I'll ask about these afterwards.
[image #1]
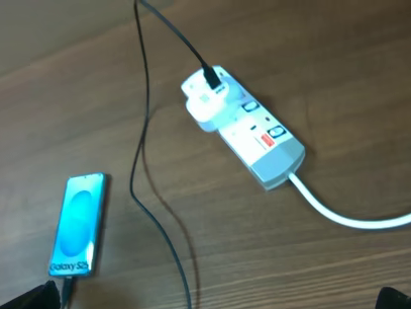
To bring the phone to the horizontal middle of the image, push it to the right.
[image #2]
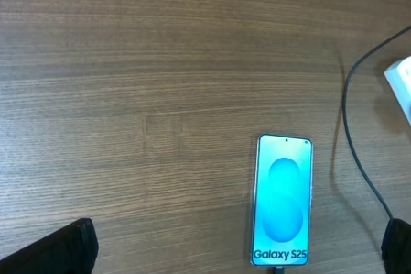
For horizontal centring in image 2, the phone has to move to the left.
